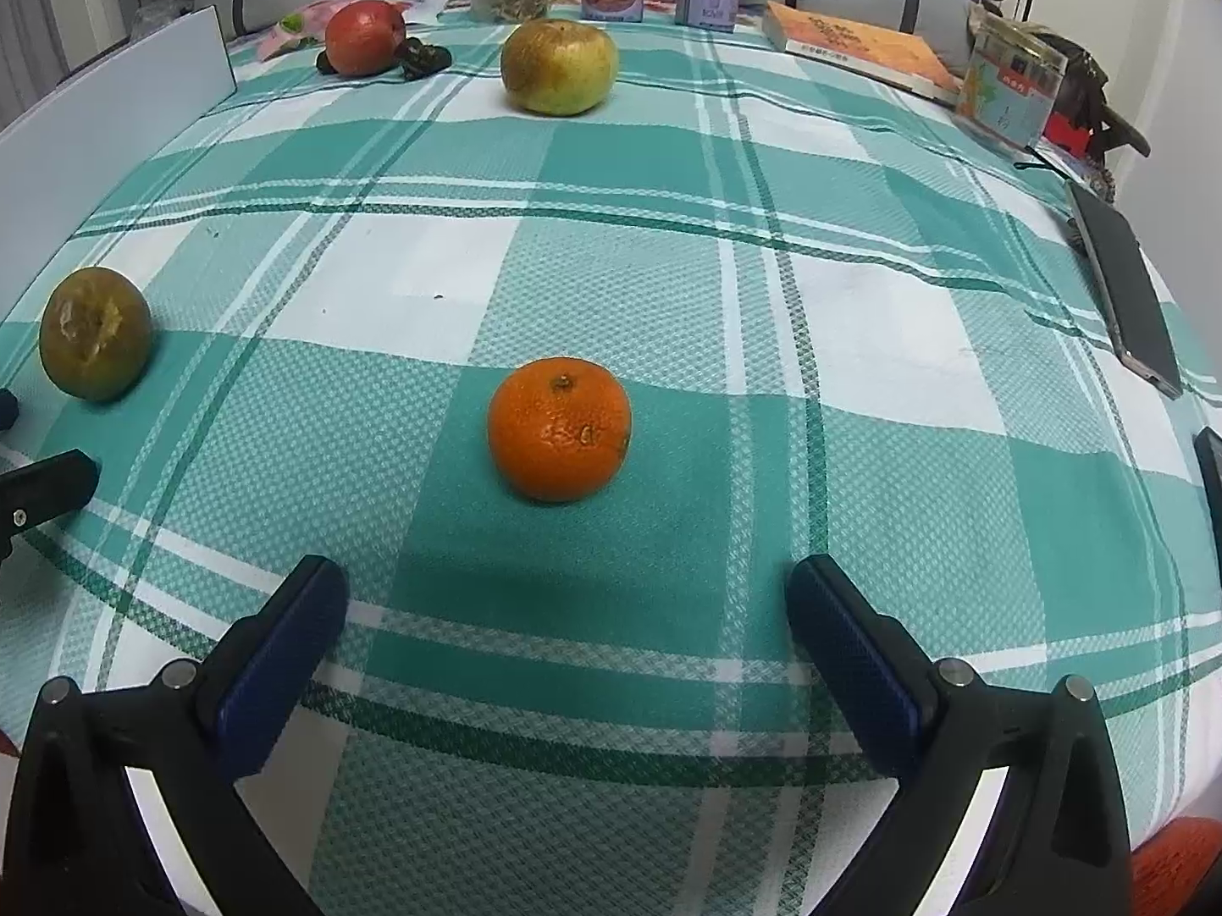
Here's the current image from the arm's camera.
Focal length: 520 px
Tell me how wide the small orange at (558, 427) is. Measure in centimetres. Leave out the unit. 3
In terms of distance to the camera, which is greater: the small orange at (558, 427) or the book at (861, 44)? book
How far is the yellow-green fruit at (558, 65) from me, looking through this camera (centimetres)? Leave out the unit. 22
